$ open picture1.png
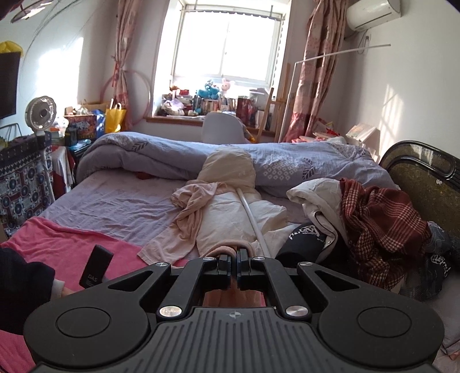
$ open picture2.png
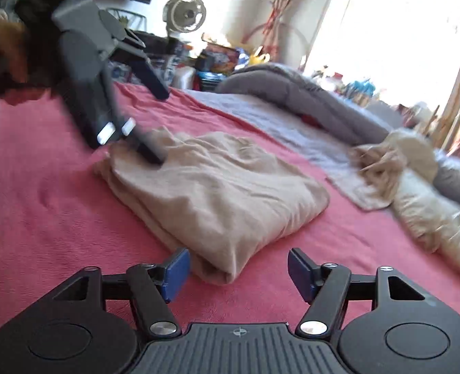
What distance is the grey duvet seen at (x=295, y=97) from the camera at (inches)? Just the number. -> 38.5
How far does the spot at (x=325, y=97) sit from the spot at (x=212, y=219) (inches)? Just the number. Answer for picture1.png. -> 73.9
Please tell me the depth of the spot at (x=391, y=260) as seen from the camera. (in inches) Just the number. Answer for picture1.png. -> 19.4
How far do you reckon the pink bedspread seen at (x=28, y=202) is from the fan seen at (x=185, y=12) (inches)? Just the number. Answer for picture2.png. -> 61.2
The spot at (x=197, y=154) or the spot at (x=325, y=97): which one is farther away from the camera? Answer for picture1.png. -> spot at (x=325, y=97)
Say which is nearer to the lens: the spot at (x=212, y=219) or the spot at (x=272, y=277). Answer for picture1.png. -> spot at (x=272, y=277)
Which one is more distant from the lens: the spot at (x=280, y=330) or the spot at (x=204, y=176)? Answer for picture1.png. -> spot at (x=204, y=176)
